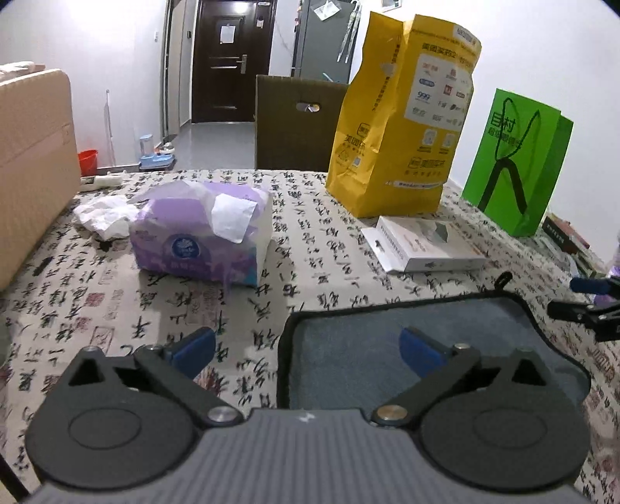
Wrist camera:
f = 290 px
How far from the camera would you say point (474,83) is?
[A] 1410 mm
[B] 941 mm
[B] 941 mm
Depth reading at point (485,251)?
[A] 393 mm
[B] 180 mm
[A] 393 mm
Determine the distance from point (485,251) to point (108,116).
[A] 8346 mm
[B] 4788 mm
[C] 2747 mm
[C] 2747 mm
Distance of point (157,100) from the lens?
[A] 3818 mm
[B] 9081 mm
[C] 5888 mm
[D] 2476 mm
[D] 2476 mm
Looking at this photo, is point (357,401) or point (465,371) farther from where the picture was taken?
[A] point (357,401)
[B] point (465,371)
[A] point (357,401)
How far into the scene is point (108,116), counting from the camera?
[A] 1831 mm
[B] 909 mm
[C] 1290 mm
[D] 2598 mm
[A] 1831 mm
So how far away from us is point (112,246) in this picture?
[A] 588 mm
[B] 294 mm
[B] 294 mm
